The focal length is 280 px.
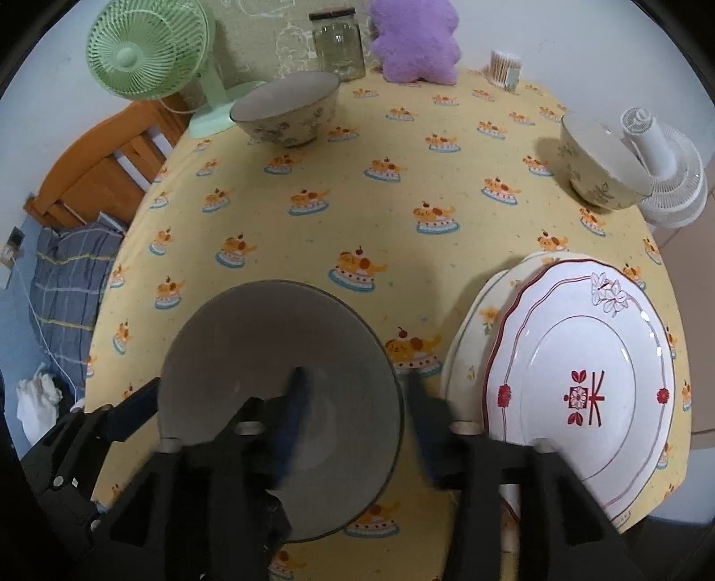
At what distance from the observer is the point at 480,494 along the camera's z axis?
0.047m

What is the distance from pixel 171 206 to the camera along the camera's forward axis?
273 mm

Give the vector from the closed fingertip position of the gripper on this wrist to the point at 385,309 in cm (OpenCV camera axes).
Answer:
(2.0, -3.5, 6.4)

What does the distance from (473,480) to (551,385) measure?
12.4 centimetres

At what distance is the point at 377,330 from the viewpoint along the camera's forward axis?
188 mm

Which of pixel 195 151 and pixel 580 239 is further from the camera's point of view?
pixel 195 151

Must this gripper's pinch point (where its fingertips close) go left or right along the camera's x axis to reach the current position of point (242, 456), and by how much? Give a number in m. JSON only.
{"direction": "left", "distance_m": 0.032}

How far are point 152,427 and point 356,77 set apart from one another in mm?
542

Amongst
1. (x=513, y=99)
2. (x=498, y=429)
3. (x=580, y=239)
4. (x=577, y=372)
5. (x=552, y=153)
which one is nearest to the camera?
(x=498, y=429)

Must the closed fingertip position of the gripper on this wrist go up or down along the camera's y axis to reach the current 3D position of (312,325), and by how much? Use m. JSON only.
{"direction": "up", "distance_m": 0.028}

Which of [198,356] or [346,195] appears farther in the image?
[346,195]

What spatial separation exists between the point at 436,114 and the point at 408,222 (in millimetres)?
194

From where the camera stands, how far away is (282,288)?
0.418 feet

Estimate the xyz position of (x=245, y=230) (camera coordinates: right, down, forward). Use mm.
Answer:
(-104, -71, 238)

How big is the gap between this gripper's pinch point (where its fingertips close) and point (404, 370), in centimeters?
5.6

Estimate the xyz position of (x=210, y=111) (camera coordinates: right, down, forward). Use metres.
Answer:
(-0.248, -0.332, 0.335)

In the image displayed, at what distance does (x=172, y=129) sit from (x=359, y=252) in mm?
578

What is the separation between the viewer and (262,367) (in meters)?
0.133

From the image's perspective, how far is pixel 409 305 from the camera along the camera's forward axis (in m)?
0.192

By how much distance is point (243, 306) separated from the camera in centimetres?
13.1

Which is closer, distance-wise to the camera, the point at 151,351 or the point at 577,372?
the point at 577,372

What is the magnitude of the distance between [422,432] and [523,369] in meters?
0.094

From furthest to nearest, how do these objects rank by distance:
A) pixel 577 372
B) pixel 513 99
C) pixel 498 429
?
pixel 513 99, pixel 577 372, pixel 498 429

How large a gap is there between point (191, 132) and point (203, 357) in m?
0.439

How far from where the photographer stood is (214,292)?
21.7cm

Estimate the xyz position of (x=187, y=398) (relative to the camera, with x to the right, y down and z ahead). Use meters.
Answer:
(-0.090, 0.049, 0.121)

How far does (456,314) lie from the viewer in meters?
0.185
